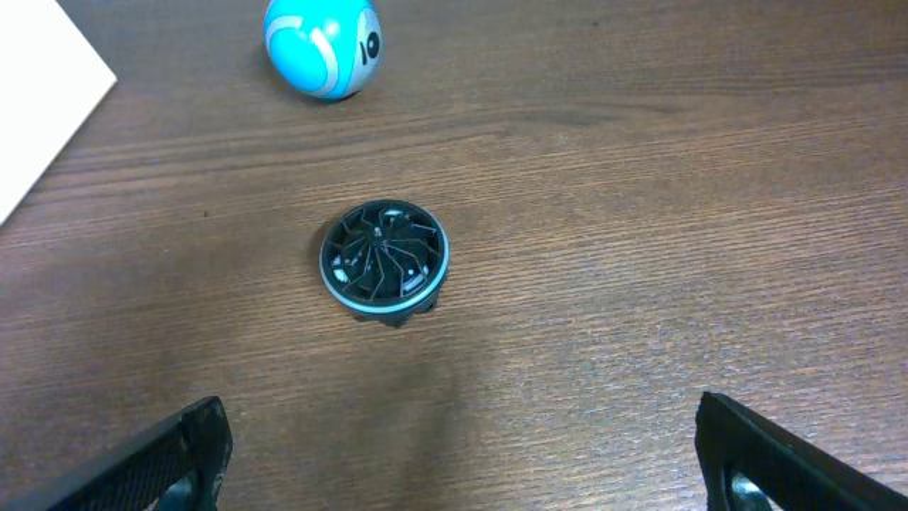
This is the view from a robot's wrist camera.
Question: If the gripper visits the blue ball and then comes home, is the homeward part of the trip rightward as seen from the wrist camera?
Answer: yes

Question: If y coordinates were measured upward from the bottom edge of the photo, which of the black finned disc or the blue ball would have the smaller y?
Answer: the black finned disc

